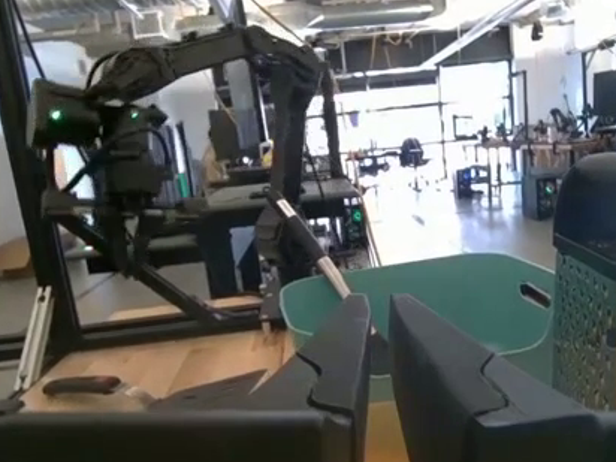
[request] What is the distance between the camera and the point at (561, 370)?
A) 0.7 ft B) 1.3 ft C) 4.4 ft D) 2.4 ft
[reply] B)
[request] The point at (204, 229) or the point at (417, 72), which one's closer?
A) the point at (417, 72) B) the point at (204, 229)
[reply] B)
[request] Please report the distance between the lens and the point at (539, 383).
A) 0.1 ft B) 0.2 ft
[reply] B)
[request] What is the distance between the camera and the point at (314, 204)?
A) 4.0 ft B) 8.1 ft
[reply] A)
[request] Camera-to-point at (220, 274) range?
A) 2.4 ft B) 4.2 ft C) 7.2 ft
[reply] B)
